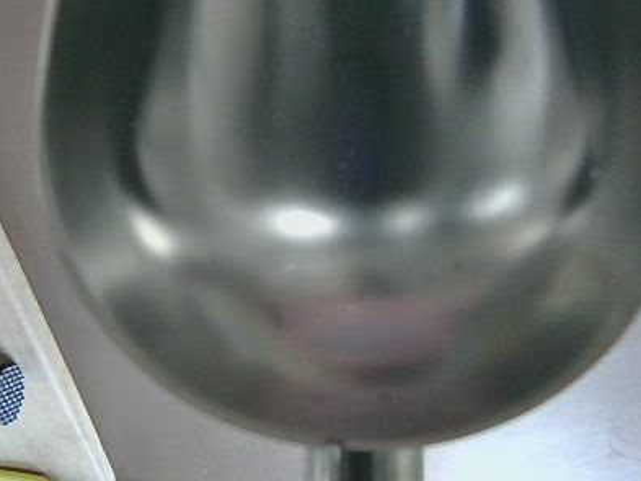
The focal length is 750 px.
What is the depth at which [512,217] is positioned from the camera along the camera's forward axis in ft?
0.366

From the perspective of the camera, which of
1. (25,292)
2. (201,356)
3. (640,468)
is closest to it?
(201,356)

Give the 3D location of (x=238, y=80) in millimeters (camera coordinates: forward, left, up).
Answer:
(108, 12, 23)

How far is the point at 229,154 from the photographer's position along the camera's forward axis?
0.350 feet

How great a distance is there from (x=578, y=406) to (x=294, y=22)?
1.287 feet

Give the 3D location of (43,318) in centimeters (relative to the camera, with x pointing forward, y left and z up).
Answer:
(40.1, 14.9, -4.2)

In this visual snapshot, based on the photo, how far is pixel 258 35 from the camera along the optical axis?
109 mm

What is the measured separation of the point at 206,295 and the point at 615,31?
0.097 meters

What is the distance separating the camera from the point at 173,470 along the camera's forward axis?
518mm

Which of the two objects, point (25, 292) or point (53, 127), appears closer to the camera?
point (53, 127)

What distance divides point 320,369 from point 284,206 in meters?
0.023

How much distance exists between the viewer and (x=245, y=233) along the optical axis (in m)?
0.104

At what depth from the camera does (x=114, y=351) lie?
425mm

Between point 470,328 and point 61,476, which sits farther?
point 61,476

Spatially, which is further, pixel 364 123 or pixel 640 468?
pixel 640 468

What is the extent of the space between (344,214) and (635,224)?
0.086m

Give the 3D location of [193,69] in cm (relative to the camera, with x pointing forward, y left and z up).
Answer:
(11.0, 1.9, 2.5)

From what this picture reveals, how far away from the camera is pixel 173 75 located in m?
0.110

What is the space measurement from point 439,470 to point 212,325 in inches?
17.24

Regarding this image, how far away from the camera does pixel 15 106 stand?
0.306 meters

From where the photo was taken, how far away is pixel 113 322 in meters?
0.108

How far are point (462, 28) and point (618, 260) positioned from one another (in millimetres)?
61

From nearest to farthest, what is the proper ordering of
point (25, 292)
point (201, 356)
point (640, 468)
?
1. point (201, 356)
2. point (25, 292)
3. point (640, 468)
